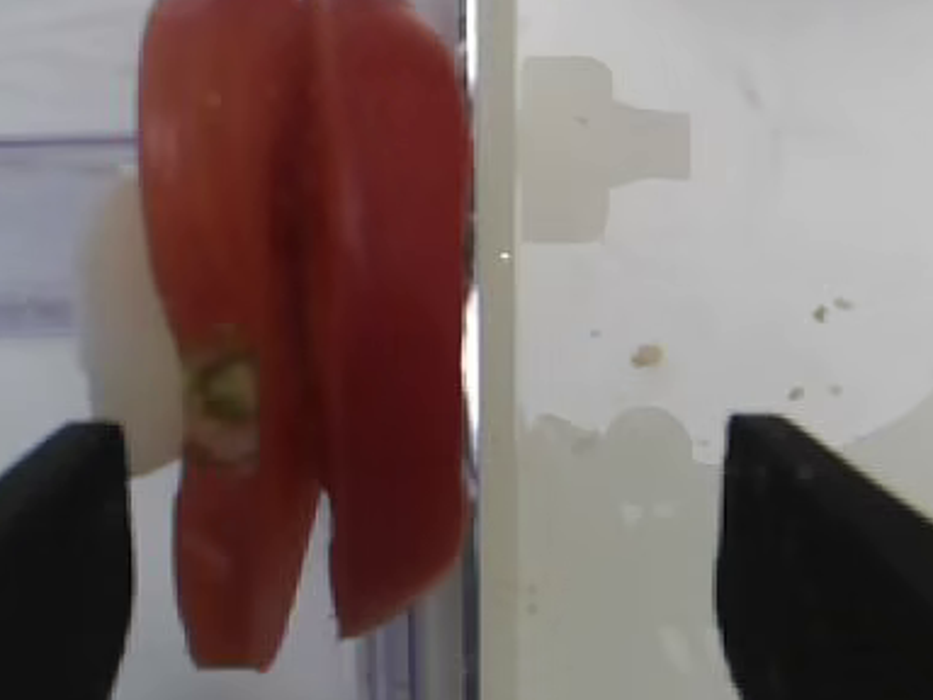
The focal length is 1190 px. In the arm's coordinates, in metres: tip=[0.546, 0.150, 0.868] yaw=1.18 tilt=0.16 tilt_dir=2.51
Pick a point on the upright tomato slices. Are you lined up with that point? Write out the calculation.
Upright tomato slices: at (309, 312)
Spot straight below the gripper: (421, 445)
Error right in the picture ≈ -0.013 m
Error up in the picture ≈ 0.012 m
Picture right, in the arm's axes = (cos(yaw), sin(yaw)) = (cos(1.18), sin(1.18)) = (0.381, 0.925)
Picture up, in the arm's axes = (-sin(yaw), cos(yaw)) = (-0.925, 0.381)
Move = error right × picture right + error up × picture up = -0.013 × (0.381, 0.925) + 0.012 × (-0.925, 0.381) = (-0.016, -0.007) m
Goal = tip + move = (0.546, 0.150) + (-0.016, -0.007) = (0.530, 0.143) m
Distance to move = √((-0.016)² + (-0.007)²) = 0.017 m
Lined up (within 0.02 m)? 0.017 < 0.02, so yes
